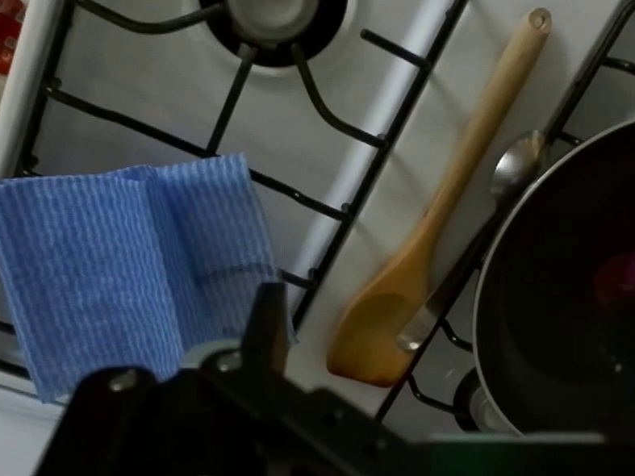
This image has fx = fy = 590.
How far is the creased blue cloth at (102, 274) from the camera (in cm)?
39.1
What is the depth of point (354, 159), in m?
0.431
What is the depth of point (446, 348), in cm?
50.2
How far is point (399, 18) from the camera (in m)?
0.402
